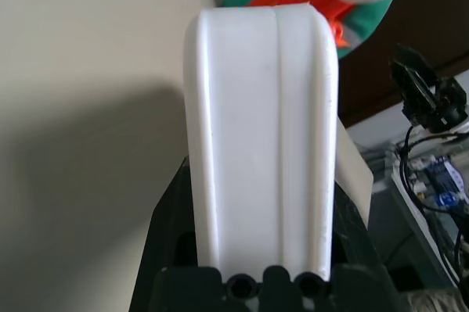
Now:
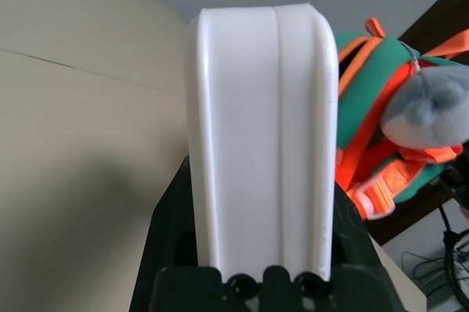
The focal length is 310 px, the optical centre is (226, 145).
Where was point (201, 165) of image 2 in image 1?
moved
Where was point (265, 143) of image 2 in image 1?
moved
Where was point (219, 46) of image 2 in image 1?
moved
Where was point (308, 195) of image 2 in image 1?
moved
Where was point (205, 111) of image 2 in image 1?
moved
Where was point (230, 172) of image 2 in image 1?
moved
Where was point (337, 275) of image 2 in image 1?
on the gripper
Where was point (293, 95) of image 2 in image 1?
moved
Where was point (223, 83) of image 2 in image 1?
moved
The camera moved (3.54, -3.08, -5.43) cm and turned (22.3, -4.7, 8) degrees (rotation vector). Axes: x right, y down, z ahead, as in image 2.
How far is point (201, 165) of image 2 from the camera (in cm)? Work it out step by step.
In image 1: it moved, so can't triangulate
Depth: about 6.3 cm
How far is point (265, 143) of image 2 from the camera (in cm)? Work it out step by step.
In image 1: it moved, so can't triangulate
Depth: about 6.2 cm
